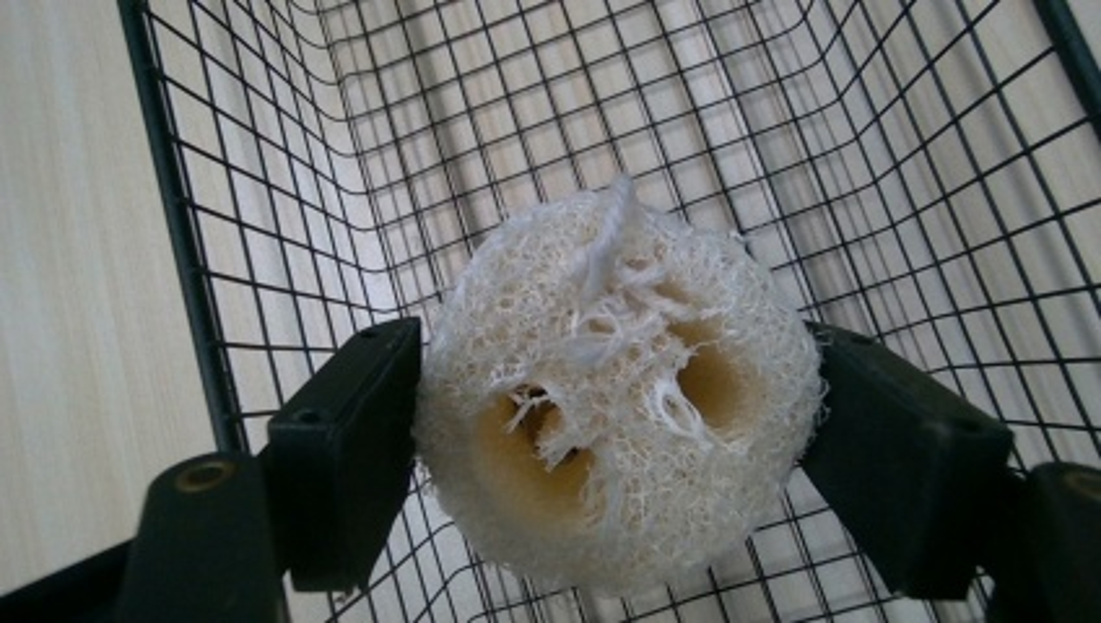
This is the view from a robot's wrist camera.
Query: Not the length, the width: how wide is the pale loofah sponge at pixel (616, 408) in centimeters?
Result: Roughly 4.9 centimeters.
